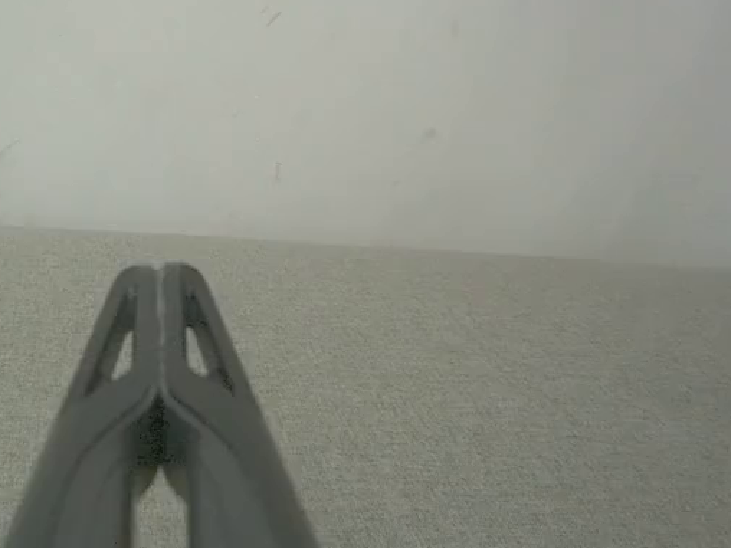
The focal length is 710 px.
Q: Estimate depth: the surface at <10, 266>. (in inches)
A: About 15.0 inches.
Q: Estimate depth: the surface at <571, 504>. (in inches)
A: About 12.9 inches.
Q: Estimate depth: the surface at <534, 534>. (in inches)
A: About 12.2 inches.
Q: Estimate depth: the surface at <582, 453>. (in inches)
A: About 14.1 inches.
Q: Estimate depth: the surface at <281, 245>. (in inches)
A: About 19.0 inches.
